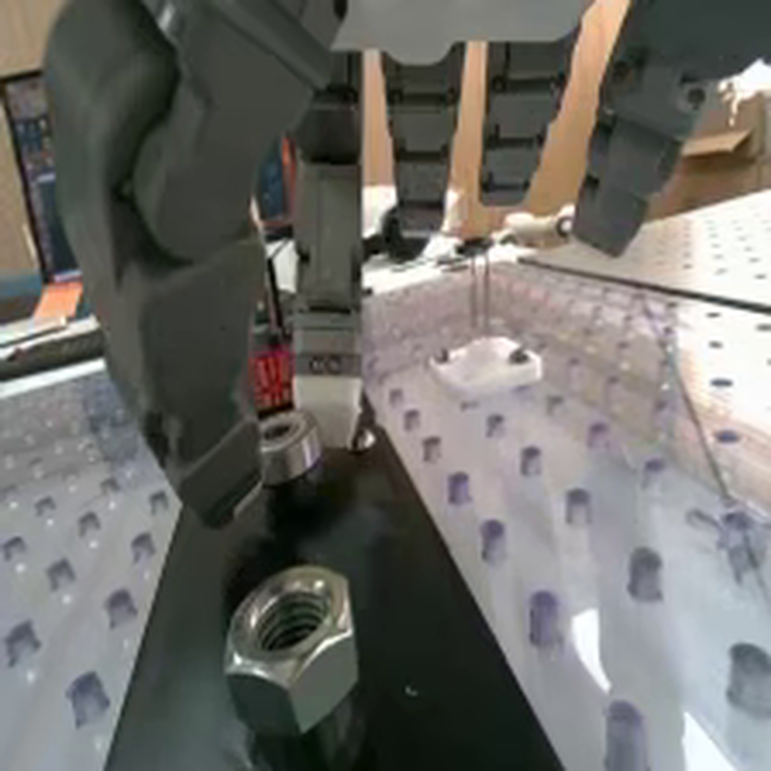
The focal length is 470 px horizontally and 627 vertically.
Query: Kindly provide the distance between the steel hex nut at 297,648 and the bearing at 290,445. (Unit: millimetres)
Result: 66 millimetres.
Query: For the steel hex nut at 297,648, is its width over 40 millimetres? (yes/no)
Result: No.
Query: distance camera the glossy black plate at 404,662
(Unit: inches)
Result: 3.3 inches.
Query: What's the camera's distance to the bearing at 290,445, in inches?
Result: 5.0 inches.
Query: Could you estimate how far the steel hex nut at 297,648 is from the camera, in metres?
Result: 0.065 metres.
